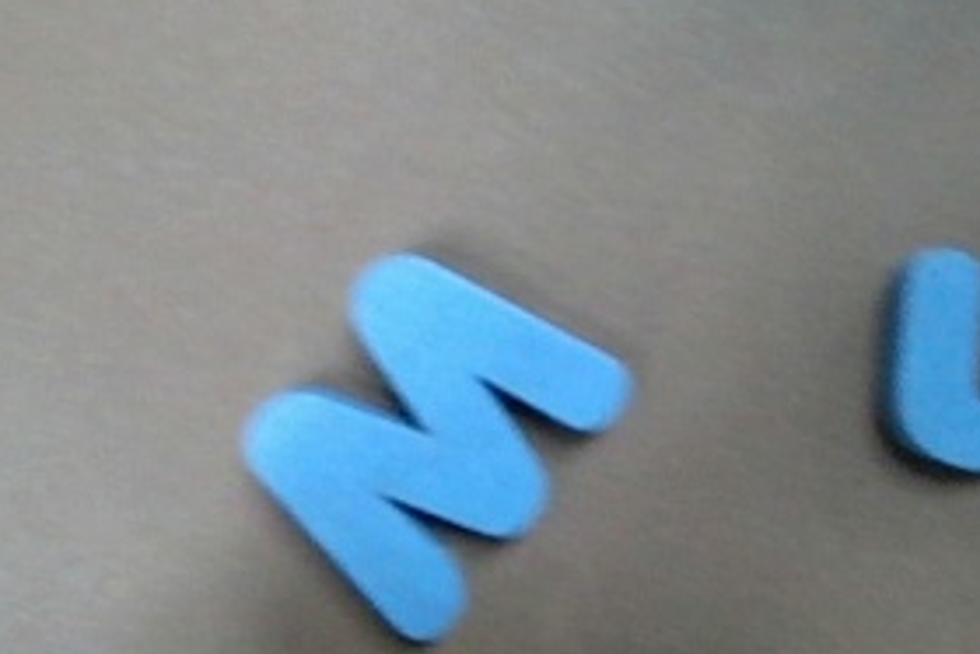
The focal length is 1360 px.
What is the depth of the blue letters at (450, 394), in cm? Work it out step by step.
Actual size ~ 3.5 cm
Endpoints: (327, 553), (518, 308)
Size in the image = sqrt((518 - 327)**2 + (553 - 308)**2) = 311 px
Depth = focal length * actual size / size in the image = 1360 * 3.5 / 311 = 15.3 cm
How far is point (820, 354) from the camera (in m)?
0.156
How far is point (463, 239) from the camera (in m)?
0.157
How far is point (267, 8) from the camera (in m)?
0.156
